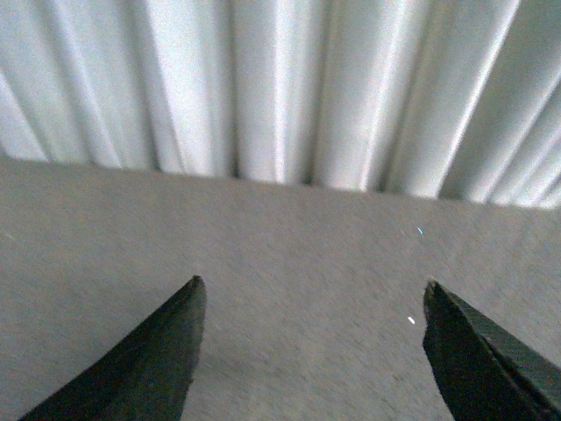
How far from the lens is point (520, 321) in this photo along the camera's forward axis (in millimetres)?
405

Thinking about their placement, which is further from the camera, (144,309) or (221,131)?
(221,131)

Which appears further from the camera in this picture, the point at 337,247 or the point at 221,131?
the point at 221,131

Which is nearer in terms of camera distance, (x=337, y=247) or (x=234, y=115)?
(x=337, y=247)

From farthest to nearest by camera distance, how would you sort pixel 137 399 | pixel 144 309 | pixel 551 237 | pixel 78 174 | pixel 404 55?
pixel 78 174, pixel 551 237, pixel 404 55, pixel 144 309, pixel 137 399

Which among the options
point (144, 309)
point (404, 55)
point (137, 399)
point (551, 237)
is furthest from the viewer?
point (551, 237)

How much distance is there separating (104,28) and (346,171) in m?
0.41

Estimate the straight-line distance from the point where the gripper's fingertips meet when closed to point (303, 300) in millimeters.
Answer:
318

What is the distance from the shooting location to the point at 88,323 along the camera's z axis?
0.37m

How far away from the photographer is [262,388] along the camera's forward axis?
324mm

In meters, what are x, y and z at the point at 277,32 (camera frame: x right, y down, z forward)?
(-0.003, -0.229, 0.433)

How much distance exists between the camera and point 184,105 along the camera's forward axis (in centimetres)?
51.7

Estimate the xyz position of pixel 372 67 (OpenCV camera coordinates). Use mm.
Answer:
(119, -193, 452)

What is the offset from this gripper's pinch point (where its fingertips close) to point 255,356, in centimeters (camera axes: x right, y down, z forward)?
(-3.4, 12.0, 24.8)

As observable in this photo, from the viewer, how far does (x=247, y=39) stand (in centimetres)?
45.4

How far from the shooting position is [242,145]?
57.0 centimetres

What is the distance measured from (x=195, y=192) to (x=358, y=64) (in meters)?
0.31

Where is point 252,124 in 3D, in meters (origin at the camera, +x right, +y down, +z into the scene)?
(-0.042, -0.139, 0.533)

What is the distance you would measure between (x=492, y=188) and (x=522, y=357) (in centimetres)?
58.1

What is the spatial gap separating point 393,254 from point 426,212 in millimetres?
130

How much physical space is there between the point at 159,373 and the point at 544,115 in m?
0.57

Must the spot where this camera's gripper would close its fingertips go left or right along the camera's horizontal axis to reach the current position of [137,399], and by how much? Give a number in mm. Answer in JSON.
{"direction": "left", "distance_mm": 35}

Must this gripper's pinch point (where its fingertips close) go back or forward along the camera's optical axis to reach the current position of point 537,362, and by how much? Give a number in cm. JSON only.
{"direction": "back", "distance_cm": 3.3}

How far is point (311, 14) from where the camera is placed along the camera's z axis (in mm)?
445

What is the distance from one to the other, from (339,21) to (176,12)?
0.20 m

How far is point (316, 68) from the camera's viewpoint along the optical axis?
1.623 feet

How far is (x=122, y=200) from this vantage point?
0.54 m
